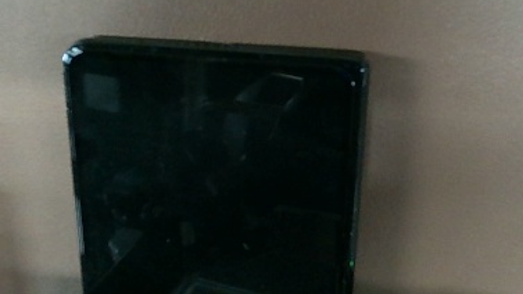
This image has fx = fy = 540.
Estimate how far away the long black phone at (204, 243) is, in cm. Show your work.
True size ≈ 7.0 cm
Opposite edges: (79, 243), (355, 243)
Apparent size = 355 - 79 = 276 px
Distance = focal length · true size / apparent size = 540 · 7.0 / 276 = 13.7 cm
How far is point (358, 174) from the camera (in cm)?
12.2
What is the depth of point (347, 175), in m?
0.120
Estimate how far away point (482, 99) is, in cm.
12.3
